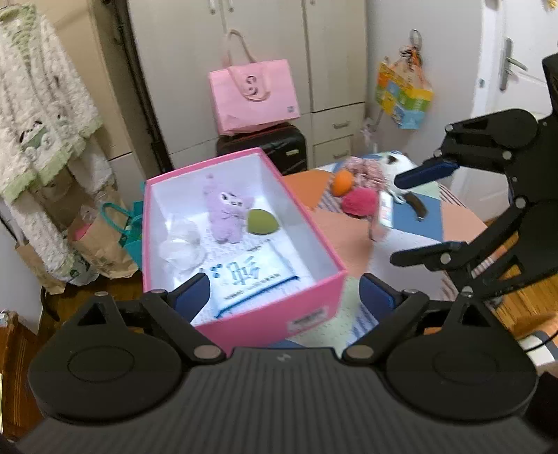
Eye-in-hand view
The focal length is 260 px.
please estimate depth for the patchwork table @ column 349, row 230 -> 42.2 cm.
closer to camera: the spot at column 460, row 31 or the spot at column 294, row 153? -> The spot at column 460, row 31.
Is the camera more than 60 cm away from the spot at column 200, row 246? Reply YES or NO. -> NO.
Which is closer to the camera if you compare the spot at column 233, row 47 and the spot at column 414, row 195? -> The spot at column 414, row 195.
